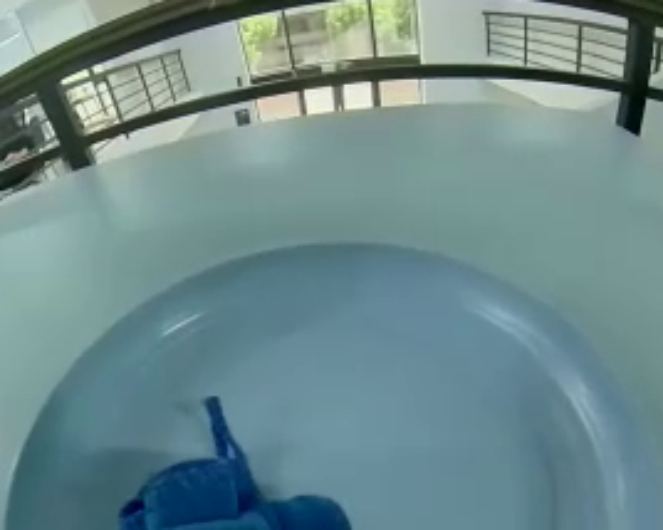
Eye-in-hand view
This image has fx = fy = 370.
Please tell me the depth of point (426, 350) as seen from the camera. Give it in millimeters. Tell me briefly. -> Around 195 millimeters.
Please tell me the depth of point (496, 372) as seen from the camera. Give it in millimeters. Tell me briefly. -> Around 178 millimeters.
Please tell me the depth of point (268, 60) as seen from the camera. Give it in millimeters. Tell me briefly. -> Around 6821 millimeters.
